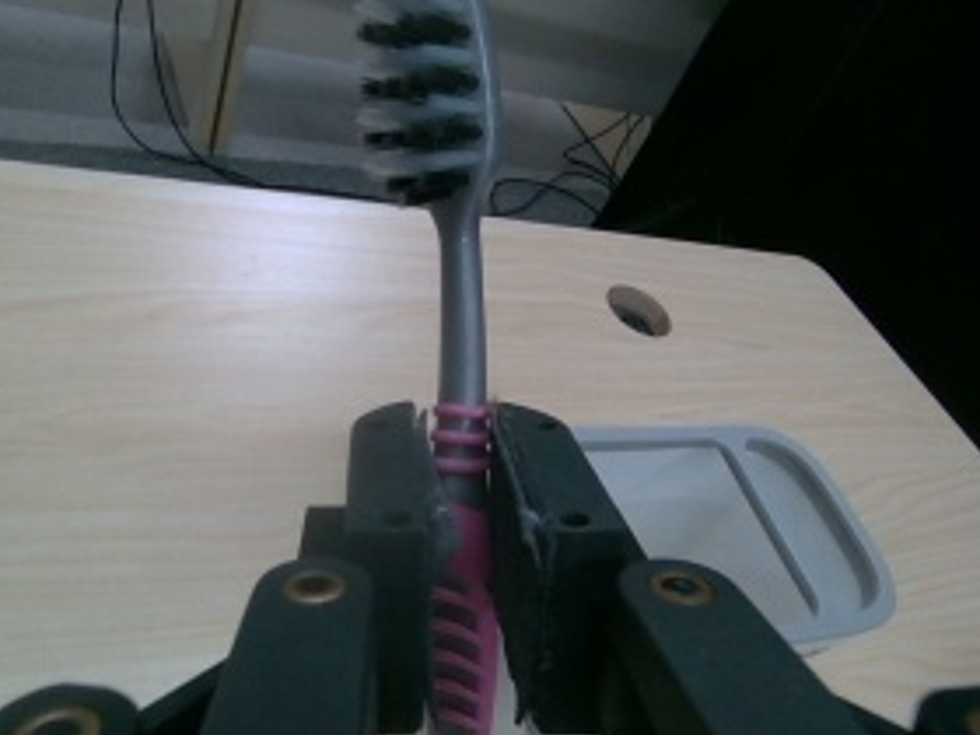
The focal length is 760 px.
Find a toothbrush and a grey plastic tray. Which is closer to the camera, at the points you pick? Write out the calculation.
Toothbrush: at (428, 89), depth ~ 9.5 cm
Grey plastic tray: at (733, 505), depth ~ 26.8 cm
Depths: 9.5 < 26.8
Answer: toothbrush
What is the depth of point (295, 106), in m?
1.636
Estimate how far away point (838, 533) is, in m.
0.263
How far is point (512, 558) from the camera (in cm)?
8.7
